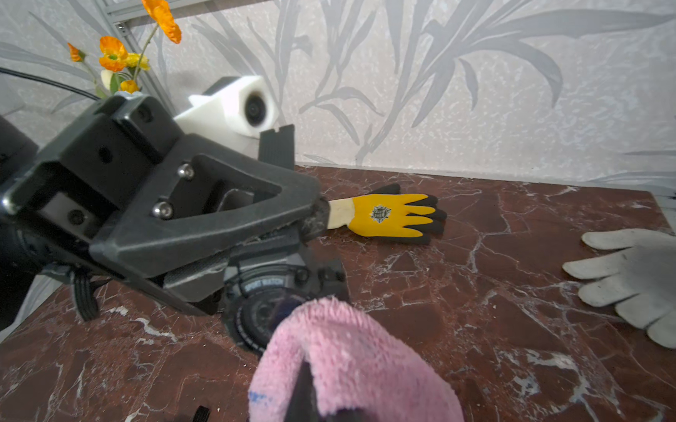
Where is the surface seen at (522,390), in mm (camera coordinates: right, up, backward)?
(222, -202, -330)

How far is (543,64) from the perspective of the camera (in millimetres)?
460

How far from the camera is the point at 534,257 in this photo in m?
0.444

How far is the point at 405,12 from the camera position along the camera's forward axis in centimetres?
46.5

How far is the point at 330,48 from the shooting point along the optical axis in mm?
540

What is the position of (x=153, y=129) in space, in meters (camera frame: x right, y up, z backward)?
(-0.086, 0.035, -0.114)

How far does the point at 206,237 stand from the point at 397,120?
568 mm

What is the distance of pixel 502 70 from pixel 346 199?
352 mm

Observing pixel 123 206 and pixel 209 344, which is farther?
pixel 209 344

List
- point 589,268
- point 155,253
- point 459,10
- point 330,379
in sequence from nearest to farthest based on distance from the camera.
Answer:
point 330,379
point 155,253
point 589,268
point 459,10

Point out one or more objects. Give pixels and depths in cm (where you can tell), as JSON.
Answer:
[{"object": "black sport watch", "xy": [278, 277], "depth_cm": 9.5}, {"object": "grey glove", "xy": [639, 282]}, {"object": "pink fluffy cloth", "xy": [355, 359], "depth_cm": 7.4}, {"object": "round dial", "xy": [249, 318], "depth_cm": 9.7}]

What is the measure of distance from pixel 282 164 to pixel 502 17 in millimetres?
498

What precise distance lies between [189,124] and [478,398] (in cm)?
41.2

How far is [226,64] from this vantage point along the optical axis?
2.077 feet

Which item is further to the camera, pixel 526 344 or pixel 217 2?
pixel 217 2

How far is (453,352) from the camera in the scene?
1.201ft

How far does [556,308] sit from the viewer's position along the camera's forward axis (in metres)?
0.388

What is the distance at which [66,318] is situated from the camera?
0.489m
